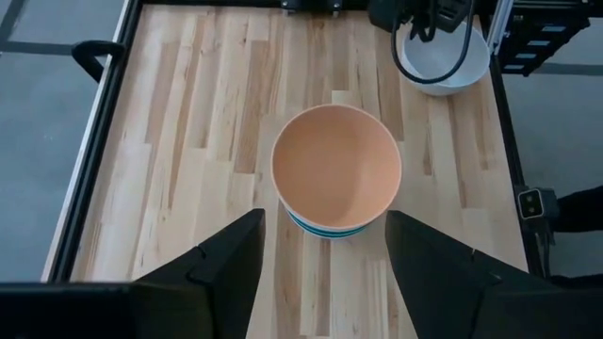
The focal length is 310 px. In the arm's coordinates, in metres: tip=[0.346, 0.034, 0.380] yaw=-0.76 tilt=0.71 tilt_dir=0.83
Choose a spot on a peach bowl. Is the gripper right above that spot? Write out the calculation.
Peach bowl: pixel (335, 154)
Spot straight below the gripper: (313, 273)
Offset right in the image ≈ 0.027 m
Offset up in the image ≈ 0.139 m
Image right, in the arm's axes = (cos(yaw), sin(yaw)) = (cos(-0.76), sin(-0.76)) = (0.725, -0.689)
Image up, in the arm's axes = (-sin(yaw), cos(yaw)) = (0.689, 0.725)
Move = offset right × image right + offset up × image up = 0.027 × (0.725, -0.689) + 0.139 × (0.689, 0.725) = (0.115, 0.082) m
Goal = tip + move = (0.346, 0.034) + (0.115, 0.082) = (0.461, 0.116) m
Length of the move = √(0.115² + 0.082²) = 0.141 m
Lined up (within 0.02 m)? 0.141 ≥ 0.02, so no
